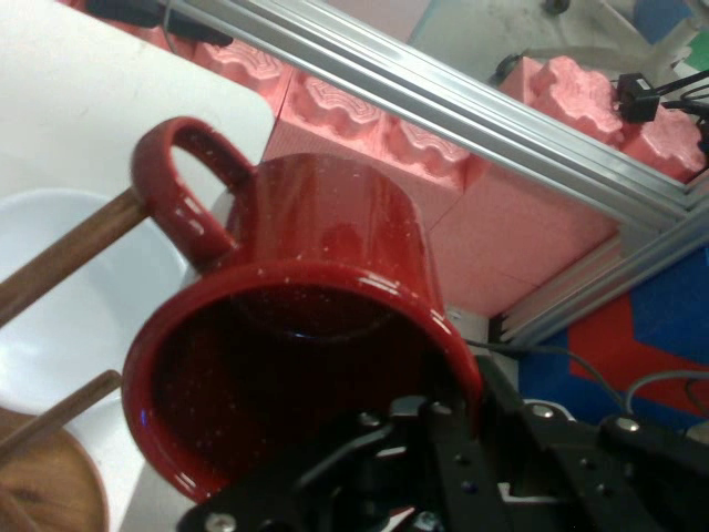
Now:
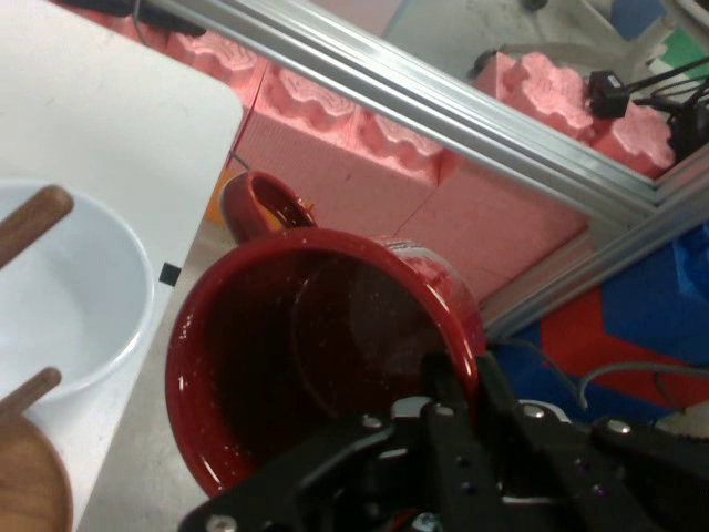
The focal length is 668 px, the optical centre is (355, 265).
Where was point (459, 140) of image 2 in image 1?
[484, 144]
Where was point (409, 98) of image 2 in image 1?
[436, 104]
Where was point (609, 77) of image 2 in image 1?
[638, 79]
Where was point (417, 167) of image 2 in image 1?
[442, 174]
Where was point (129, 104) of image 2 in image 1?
[161, 114]
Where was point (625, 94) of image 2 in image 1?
[654, 97]
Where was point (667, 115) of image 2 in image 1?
[696, 118]
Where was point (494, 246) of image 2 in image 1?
[521, 252]
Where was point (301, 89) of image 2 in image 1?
[327, 96]
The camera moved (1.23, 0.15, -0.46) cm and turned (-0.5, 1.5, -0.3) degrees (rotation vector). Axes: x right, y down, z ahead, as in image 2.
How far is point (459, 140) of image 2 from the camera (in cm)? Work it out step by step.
Match in image 1: (484, 144)
Lens distortion: small
Corrected for the turn = (484, 144) rotated by (0.5, -1.5, 0.3) degrees = (467, 139)
Parallax in x = 467 - 459 = 8 px, too small to triangulate
Depth by eye ≈ 87.6 cm
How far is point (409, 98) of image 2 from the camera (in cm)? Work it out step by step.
Match in image 1: (436, 104)
Lens distortion: small
Corrected for the turn = (436, 104) rotated by (0.5, -1.5, 0.3) degrees = (419, 99)
Parallax in x = 419 - 409 = 10 px
Pixels from centre = 419 - 355 = 64 px
Depth = (focal length · move right - pixels from centre · move ahead) / parallax = (668 · 1.23 - 64 · (-0.46)) / 10 = (821.64 - (-29.44)) / 10 = 851.08 / 10 = 85.1 cm
